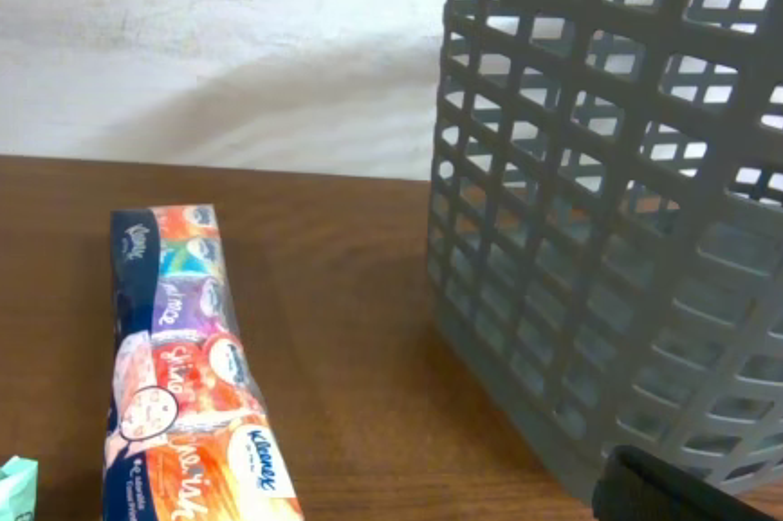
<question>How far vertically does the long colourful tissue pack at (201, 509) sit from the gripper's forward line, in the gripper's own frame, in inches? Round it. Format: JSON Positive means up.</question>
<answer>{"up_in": -4}</answer>
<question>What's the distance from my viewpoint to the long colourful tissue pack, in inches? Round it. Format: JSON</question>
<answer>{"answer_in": 9}</answer>
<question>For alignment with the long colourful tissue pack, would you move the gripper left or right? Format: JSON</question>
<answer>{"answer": "left"}</answer>
